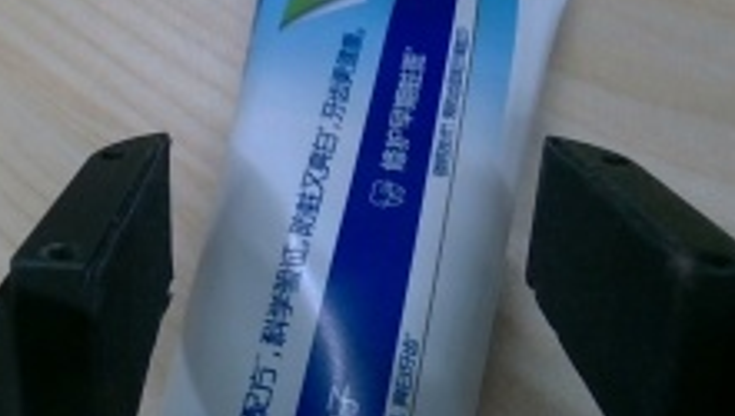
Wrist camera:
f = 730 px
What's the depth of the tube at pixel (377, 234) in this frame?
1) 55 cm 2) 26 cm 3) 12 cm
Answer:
3
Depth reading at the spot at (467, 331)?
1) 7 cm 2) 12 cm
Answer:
2
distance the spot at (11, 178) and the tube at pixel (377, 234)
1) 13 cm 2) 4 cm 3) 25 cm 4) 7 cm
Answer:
4
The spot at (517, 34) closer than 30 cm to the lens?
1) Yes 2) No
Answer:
1
